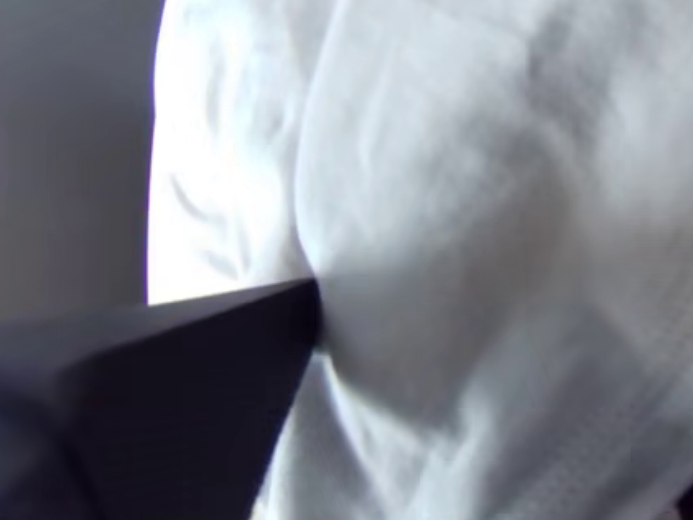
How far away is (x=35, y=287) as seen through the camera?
4.762 ft

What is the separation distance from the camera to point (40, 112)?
4.213 feet

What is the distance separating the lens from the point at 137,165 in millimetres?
1451

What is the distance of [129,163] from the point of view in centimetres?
143.6

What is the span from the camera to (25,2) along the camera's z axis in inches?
45.52

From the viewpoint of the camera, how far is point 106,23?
1260 mm

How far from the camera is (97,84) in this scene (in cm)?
131.7

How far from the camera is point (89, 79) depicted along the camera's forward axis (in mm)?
1304
